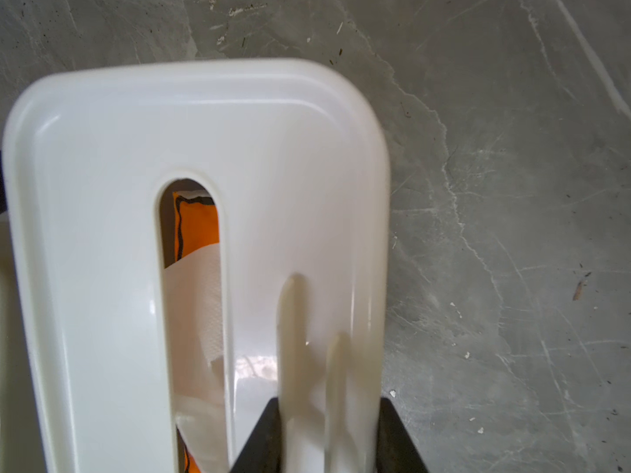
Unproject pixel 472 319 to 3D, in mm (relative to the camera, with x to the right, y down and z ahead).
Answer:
(110, 54, 203)

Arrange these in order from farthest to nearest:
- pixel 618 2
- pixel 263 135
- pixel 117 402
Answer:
1. pixel 618 2
2. pixel 117 402
3. pixel 263 135

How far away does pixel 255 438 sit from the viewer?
7.4cm

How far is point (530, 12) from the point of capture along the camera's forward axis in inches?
7.27

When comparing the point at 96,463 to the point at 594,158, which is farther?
the point at 594,158

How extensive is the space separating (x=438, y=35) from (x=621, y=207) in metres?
0.154

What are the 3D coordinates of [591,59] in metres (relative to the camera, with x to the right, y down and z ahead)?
(0.169, -0.101, 0.178)

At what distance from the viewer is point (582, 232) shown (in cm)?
18.5

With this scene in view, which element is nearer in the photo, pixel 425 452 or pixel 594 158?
pixel 594 158

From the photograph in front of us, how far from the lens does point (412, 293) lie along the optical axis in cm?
21.1

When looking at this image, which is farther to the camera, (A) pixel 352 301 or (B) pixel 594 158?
(B) pixel 594 158

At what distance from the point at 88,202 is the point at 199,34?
0.191 meters

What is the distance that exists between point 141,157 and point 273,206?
4.7 cm

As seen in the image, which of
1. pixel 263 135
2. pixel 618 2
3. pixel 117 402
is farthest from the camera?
pixel 618 2

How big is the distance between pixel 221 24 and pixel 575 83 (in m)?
0.246

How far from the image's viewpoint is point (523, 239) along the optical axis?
0.193 m

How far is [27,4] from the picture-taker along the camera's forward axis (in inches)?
10.72

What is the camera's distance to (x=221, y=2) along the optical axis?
23.1 centimetres

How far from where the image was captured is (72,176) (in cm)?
10.3

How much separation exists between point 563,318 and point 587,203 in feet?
0.234

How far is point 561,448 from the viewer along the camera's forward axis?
0.195 m

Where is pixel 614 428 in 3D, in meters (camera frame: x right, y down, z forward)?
(0.197, 0.118, 0.187)

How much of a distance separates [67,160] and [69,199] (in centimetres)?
1.2
